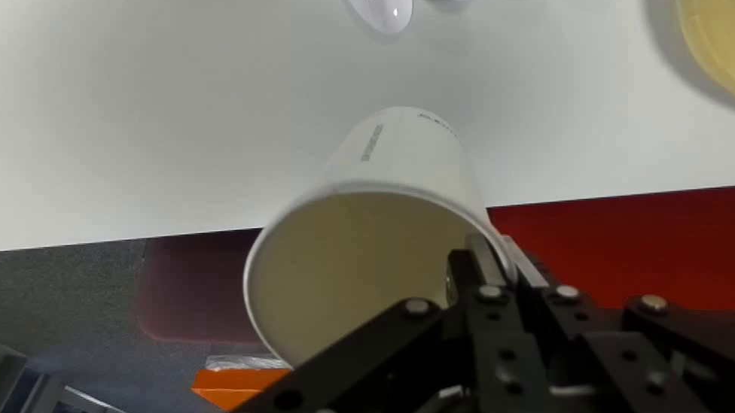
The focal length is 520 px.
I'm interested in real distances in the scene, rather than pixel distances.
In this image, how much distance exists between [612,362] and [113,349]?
311.3 centimetres

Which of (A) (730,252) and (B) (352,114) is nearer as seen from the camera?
(B) (352,114)

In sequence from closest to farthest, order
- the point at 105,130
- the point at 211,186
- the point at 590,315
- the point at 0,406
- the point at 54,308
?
the point at 590,315
the point at 105,130
the point at 211,186
the point at 54,308
the point at 0,406

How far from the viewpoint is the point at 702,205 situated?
39.9 cm

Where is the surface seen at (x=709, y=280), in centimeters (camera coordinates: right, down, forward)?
(31.9, 6.9, 46.6)

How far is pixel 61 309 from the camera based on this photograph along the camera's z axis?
2431 millimetres

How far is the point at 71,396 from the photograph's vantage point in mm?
3632

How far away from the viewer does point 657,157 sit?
14.10 inches

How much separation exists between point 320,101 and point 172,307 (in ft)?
1.656

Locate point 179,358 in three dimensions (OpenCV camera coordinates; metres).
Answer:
(-0.976, 0.794, 2.740)

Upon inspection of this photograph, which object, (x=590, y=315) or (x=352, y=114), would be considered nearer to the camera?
(x=590, y=315)

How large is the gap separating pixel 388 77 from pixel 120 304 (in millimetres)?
2277

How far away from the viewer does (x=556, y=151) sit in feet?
1.202

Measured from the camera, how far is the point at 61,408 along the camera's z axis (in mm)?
3577

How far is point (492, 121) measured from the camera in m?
0.353

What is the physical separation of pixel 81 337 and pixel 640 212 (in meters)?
2.907

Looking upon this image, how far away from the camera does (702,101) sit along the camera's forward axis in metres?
0.314

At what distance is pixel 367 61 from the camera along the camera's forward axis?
32.9 centimetres

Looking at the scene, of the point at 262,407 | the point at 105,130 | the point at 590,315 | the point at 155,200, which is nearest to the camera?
the point at 262,407

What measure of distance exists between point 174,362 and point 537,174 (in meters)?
2.807

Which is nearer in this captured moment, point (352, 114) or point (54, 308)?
point (352, 114)

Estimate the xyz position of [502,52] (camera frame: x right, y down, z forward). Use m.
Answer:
(0.082, -0.094, 0.309)

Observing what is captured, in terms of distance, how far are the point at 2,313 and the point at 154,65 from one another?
2.809 m
